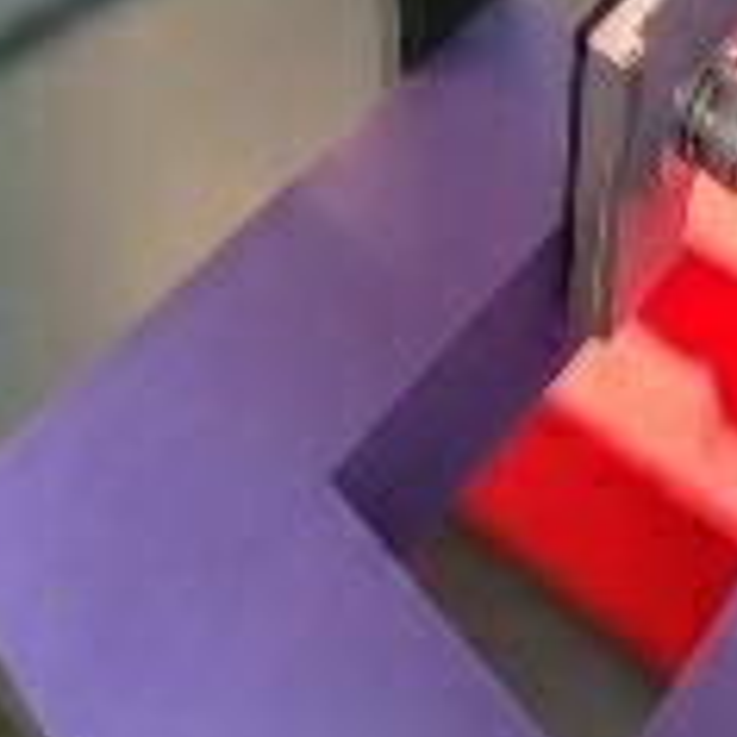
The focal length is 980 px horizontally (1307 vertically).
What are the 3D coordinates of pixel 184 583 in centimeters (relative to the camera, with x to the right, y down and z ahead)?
(-2.2, 1.9, 11.9)

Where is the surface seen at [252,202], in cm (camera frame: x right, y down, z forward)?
(-4.1, -4.6, 36.6)

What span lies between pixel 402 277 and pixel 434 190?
0.013 meters

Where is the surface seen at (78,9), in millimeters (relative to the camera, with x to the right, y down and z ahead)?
(-125, -117, 441)

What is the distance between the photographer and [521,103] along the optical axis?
0.487 feet

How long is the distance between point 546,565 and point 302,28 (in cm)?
23.9

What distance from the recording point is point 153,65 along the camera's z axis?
0.418 m

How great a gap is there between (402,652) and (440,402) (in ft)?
0.097

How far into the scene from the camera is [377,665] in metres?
0.112

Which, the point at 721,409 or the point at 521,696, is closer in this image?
the point at 521,696

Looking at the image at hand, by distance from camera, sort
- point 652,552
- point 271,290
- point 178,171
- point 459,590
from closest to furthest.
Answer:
point 271,290 → point 652,552 → point 459,590 → point 178,171

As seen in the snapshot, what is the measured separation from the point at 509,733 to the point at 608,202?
0.053 metres

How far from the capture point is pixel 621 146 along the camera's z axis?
0.391ft

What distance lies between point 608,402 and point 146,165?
0.702ft

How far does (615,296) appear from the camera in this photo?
0.449 feet

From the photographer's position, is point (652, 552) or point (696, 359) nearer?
point (652, 552)

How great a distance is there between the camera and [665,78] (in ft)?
0.384

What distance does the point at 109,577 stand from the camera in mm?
120

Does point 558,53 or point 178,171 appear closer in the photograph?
point 558,53

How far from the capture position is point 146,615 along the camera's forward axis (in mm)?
118

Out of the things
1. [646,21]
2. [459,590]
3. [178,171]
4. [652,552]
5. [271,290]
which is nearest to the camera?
[646,21]

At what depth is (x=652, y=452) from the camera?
22.3cm

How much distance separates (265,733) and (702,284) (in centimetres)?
19.6
